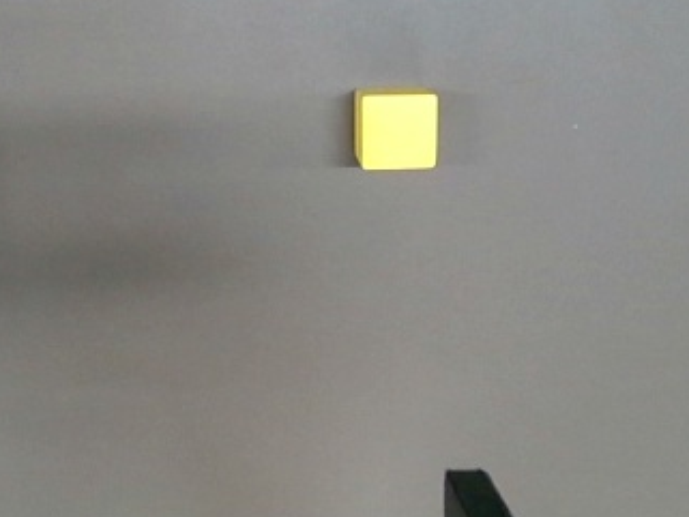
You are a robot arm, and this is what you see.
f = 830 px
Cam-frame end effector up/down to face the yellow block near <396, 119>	up
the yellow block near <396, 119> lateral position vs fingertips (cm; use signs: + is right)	+10.6
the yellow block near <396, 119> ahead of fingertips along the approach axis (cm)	38.8
